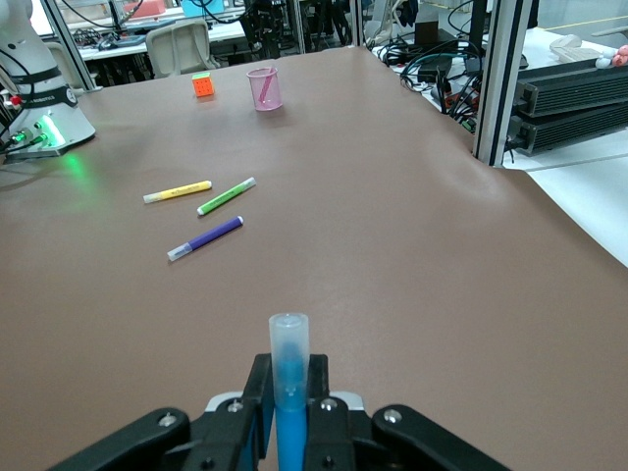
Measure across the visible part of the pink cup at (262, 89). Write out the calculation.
Actual size ≈ 8.2 cm
Endpoints: (251, 92), (279, 86)
Size in the image = √((279 - 251)² + (92 - 86)²) = 29 px
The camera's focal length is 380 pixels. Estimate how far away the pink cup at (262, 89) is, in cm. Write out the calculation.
Distance = focal length × actual size / size in the image = 380 × 8.2 / 29 = 107.4 cm
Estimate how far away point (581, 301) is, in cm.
42.9
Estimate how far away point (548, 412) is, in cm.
33.7
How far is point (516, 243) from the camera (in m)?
0.52
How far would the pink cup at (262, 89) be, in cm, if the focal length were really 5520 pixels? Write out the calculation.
Distance = focal length × actual size / size in the image = 5520 × 8.2 / 29 = 1560.8 cm
